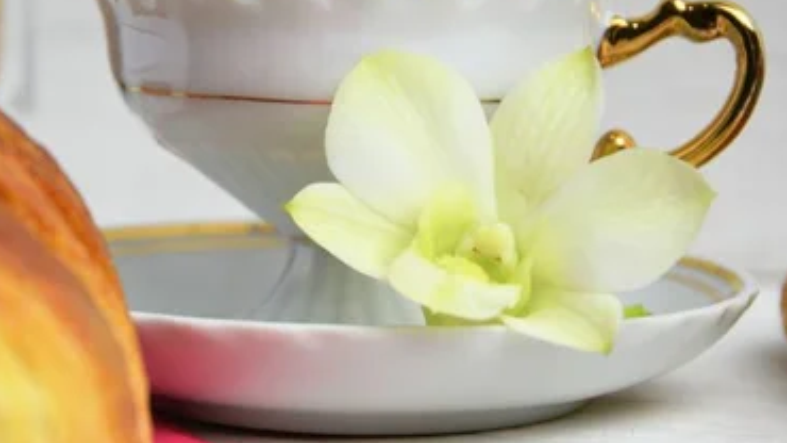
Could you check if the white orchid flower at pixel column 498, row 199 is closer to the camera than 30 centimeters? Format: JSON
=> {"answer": false}
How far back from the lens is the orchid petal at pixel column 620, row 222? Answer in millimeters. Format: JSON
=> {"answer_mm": 454}
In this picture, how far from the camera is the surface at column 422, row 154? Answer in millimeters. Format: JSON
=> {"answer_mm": 465}
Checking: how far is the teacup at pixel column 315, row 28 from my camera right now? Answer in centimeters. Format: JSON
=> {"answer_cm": 48.2}
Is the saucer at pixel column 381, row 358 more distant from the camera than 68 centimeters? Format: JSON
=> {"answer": false}
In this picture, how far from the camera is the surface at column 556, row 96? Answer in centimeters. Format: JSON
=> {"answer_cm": 47.0}
